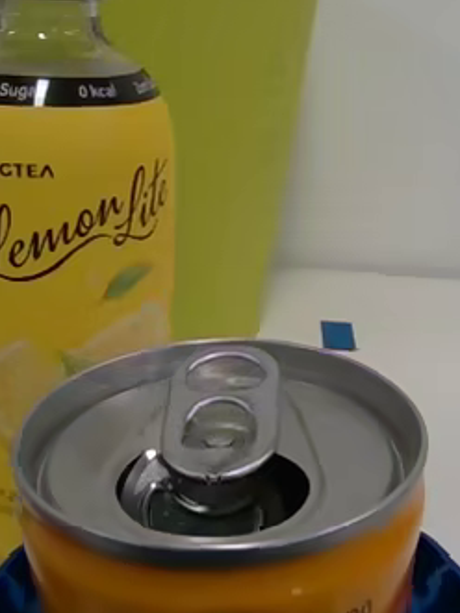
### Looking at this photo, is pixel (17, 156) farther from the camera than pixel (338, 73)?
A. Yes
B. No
B

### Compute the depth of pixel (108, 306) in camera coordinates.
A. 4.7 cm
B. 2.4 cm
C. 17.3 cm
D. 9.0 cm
C

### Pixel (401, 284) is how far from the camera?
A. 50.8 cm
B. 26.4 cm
A

